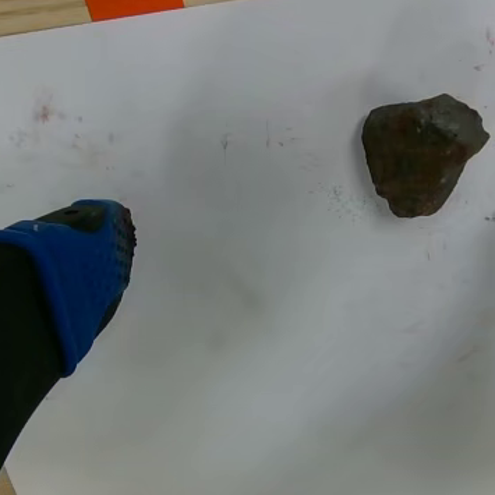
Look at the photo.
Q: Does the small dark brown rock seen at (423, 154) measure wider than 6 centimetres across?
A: no
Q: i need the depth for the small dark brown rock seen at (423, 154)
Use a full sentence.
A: The small dark brown rock seen at (423, 154) lies at roughly 11.2 centimetres from the camera.
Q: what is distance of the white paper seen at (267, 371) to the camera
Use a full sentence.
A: The estimated depth of the white paper seen at (267, 371) from the camera is 15.3 centimetres.
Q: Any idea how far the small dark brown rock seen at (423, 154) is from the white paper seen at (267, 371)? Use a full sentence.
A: The segment joining the small dark brown rock seen at (423, 154) and the white paper seen at (267, 371) has a length of 7.7 centimetres.
